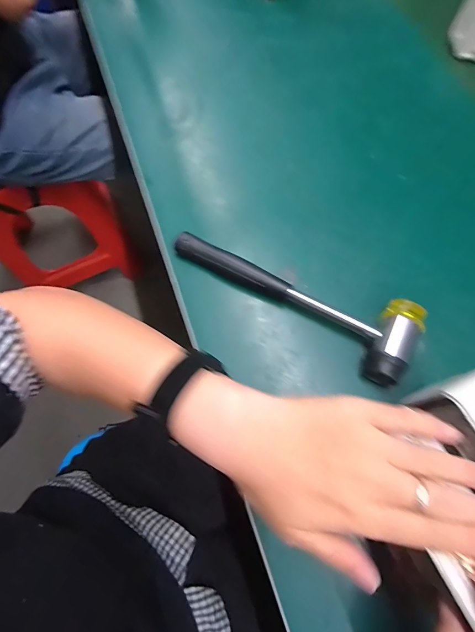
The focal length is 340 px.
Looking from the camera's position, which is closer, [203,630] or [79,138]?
[203,630]

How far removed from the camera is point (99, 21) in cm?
52.5

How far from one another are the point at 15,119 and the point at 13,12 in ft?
0.565

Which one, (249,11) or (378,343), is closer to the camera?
(378,343)

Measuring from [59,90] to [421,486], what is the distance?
0.854m

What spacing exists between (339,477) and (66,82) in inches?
34.57

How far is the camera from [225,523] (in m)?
0.423

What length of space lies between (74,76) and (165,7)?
0.983ft

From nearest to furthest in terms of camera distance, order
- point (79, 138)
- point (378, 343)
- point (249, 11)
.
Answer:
point (378, 343)
point (249, 11)
point (79, 138)

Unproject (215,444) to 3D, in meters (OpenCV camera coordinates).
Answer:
(-0.013, 0.075, 0.198)

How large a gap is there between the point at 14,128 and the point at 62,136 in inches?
3.18

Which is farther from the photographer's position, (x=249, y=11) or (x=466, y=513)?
(x=249, y=11)

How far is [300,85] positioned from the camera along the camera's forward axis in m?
0.466

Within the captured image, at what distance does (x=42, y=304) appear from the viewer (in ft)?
0.852

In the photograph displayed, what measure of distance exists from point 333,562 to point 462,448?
0.123 meters

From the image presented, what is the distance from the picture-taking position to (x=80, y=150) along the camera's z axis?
0.668 metres

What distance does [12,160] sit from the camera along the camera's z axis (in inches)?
25.38

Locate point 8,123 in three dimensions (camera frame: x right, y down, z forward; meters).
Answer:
(-0.418, -0.350, 0.619)

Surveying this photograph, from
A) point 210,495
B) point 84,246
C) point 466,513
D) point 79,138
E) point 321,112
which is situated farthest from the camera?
point 84,246

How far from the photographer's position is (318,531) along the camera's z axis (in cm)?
19.5

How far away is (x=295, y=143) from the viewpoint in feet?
1.494

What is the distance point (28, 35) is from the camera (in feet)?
2.251

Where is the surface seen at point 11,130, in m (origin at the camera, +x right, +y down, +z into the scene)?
(-0.416, -0.341, 0.625)
